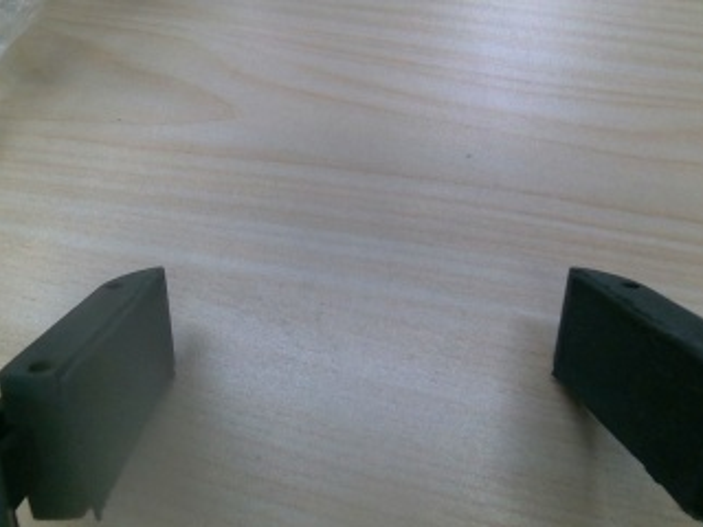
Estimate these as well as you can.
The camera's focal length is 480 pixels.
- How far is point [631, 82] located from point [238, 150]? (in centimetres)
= 12.1
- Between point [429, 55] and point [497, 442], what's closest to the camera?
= point [497, 442]
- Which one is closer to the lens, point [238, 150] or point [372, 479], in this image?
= point [372, 479]
